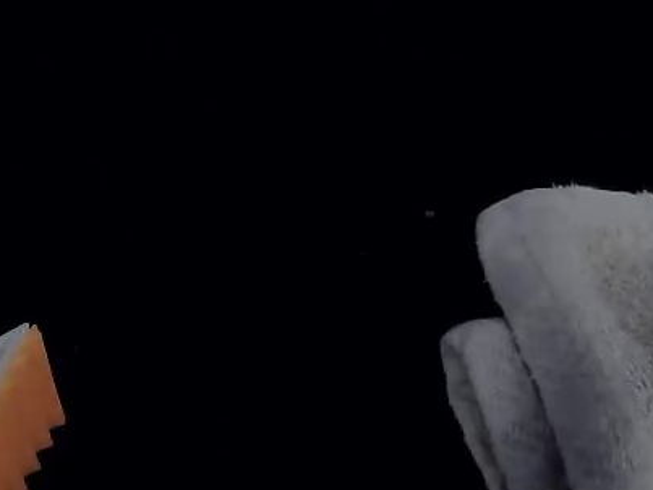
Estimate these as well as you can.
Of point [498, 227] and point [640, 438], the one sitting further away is point [498, 227].
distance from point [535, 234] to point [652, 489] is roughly 59 millimeters
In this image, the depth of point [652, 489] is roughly 151 millimeters.
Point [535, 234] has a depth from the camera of 181 millimeters.
